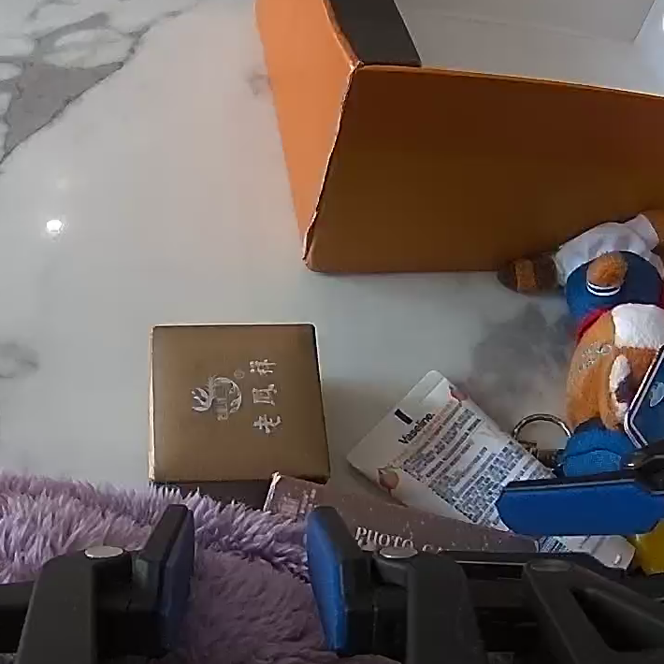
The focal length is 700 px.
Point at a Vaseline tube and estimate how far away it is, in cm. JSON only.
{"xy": [449, 444], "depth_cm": 26.7}
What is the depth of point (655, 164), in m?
0.26
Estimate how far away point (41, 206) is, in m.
0.33
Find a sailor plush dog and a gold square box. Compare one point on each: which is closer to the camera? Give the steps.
Sailor plush dog: pixel (617, 304), depth ≈ 26.0 cm
Gold square box: pixel (238, 402), depth ≈ 23.3 cm
Compare the depths: 23.3 < 26.0
Closer: gold square box
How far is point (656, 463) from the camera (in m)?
0.17
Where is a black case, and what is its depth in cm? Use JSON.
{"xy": [374, 23], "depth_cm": 35.7}
